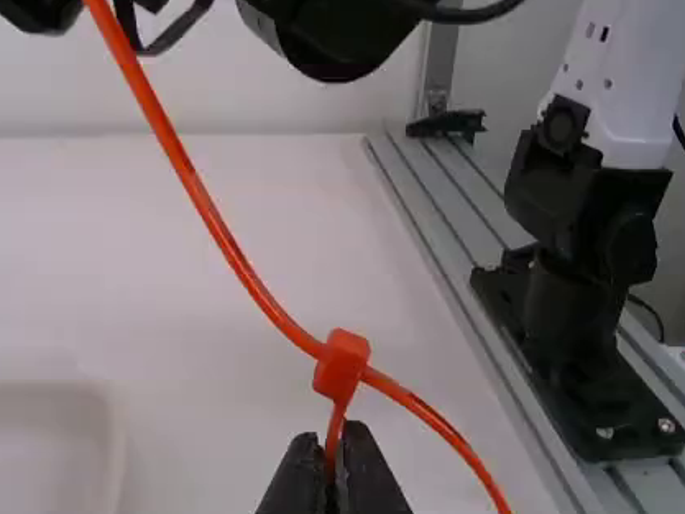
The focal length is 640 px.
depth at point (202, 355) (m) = 0.492
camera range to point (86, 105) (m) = 0.874
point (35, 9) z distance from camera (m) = 0.157
